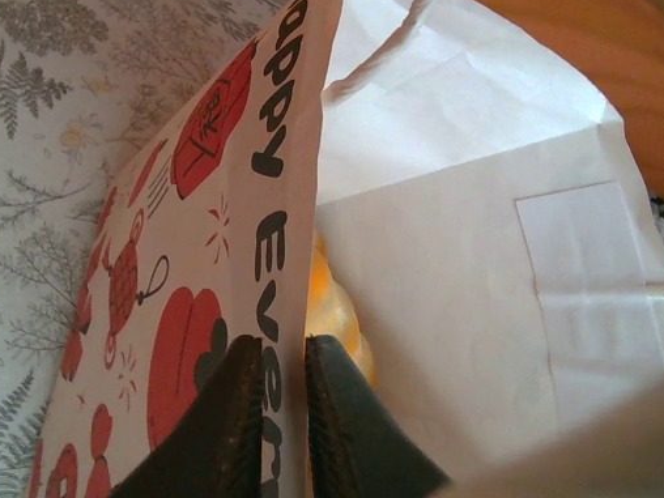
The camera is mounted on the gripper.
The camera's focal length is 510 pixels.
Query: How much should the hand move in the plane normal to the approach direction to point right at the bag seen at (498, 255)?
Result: Right 9.7 cm, then down 5.9 cm.
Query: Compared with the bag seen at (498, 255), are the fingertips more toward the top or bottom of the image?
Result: Bottom.
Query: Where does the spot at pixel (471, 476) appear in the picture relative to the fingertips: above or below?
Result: Below.
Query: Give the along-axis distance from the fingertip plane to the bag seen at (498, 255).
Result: 12.1 cm.
